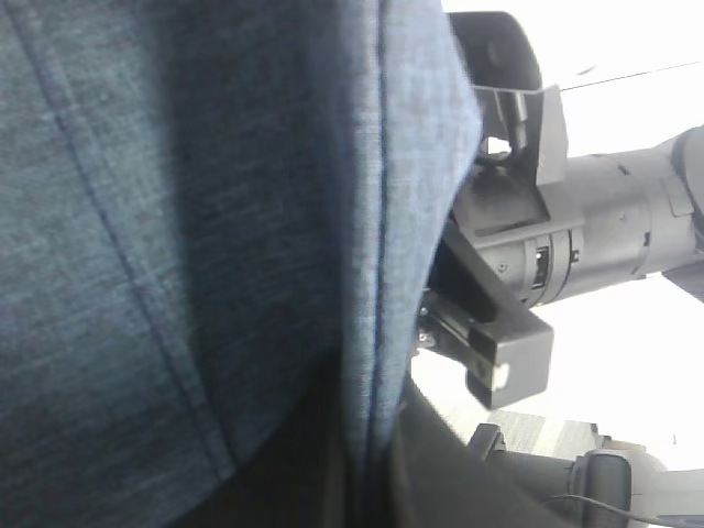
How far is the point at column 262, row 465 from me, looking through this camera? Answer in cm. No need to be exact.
Maybe 7 centimetres.

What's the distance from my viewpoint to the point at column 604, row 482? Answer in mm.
Close to 545 millimetres.

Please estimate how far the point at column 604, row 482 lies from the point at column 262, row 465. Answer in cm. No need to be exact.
They're about 58 centimetres apart.

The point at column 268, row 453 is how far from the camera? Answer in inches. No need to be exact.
Roughly 3 inches from the viewpoint.

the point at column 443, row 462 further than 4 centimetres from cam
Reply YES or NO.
YES

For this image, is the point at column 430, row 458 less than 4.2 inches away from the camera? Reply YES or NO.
YES

